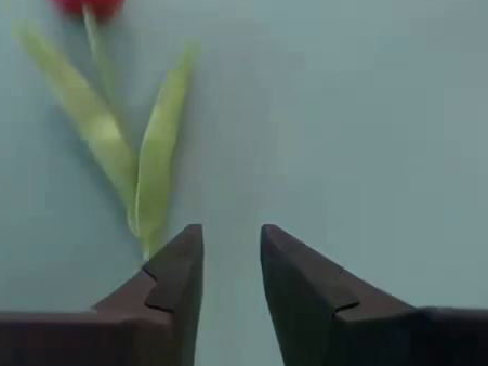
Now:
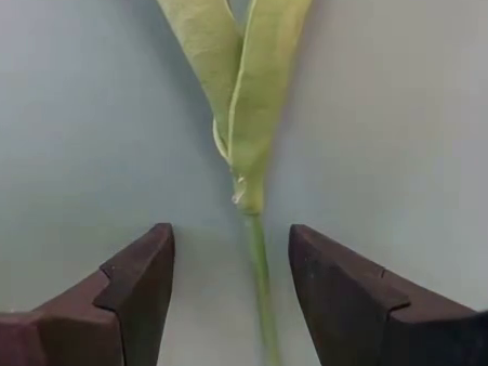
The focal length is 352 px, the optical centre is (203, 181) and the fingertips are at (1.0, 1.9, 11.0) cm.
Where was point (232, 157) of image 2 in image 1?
[138, 232]
